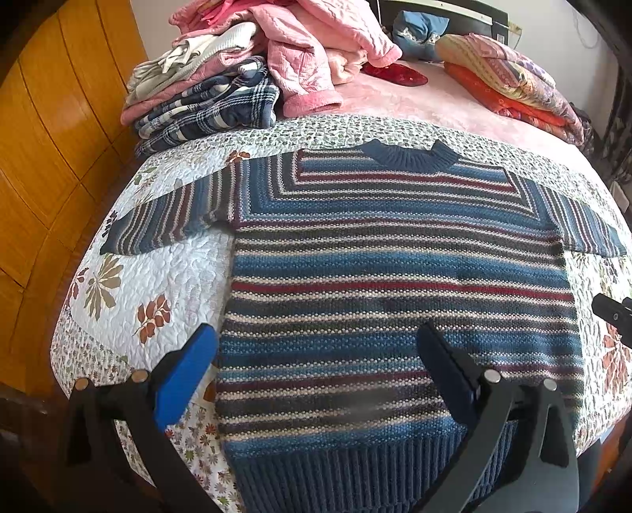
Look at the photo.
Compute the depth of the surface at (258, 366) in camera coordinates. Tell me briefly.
I'd say 232 millimetres.
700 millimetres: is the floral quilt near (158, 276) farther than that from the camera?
no
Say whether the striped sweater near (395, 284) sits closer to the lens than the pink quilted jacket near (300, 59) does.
yes
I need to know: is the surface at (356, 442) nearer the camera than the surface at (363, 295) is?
yes
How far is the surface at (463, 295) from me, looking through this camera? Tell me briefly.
I'd say 252 millimetres.
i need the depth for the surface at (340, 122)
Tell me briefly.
Approximately 492 millimetres.
